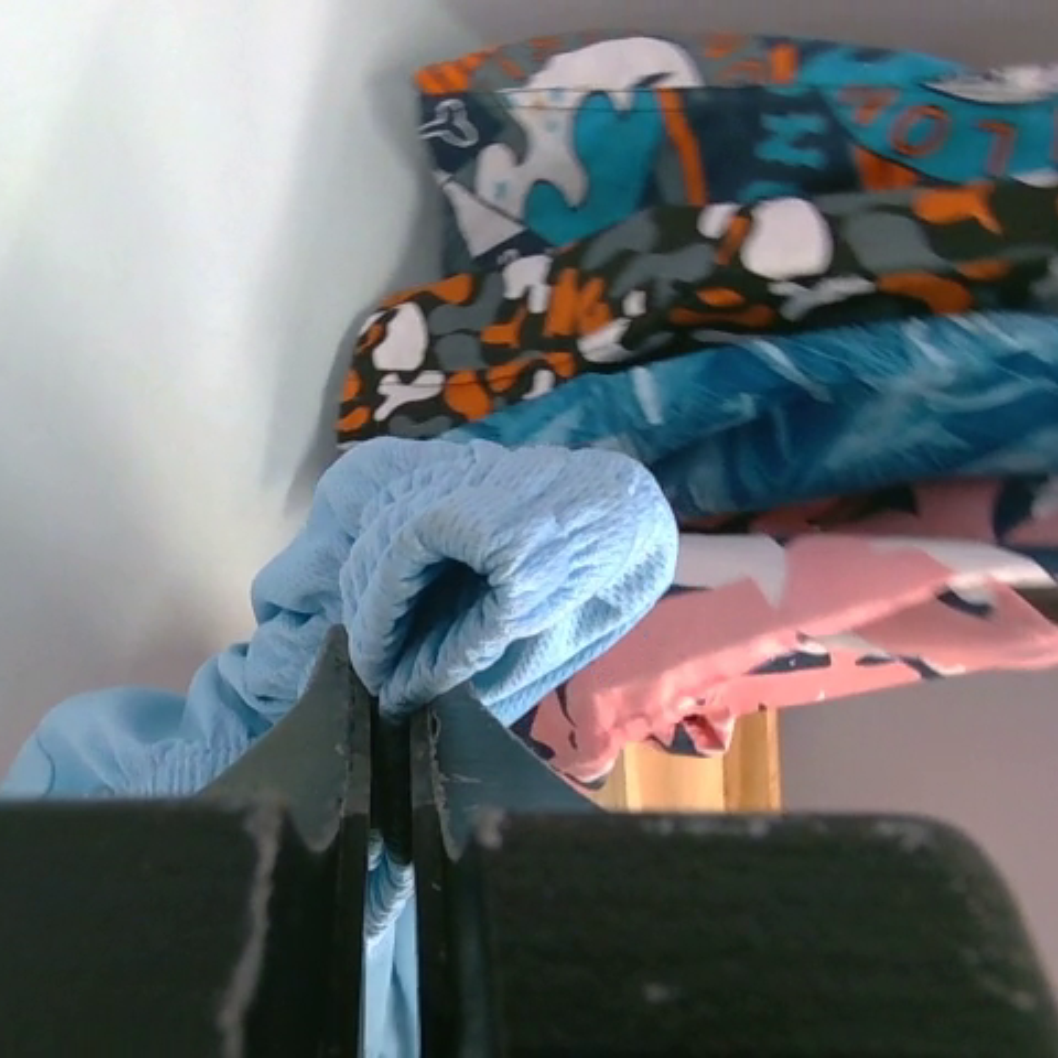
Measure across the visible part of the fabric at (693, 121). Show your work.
Physical size ~ 27.6 cm
Edge pixels: (433, 165), (1029, 66)
Size in the image = sqrt((1029 - 433)**2 + (165 - 66)**2) = 604 px
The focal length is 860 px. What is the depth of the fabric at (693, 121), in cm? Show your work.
Depth = focal length * physical size / size in the image = 860 * 27.6 / 604 = 39.3 cm
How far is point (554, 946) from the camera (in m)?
0.031
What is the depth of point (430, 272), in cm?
52.9
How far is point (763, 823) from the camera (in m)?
0.034
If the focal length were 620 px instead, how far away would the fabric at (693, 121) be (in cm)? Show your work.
Depth = focal length * physical size / size in the image = 620 * 27.6 / 604 = 28.3 cm
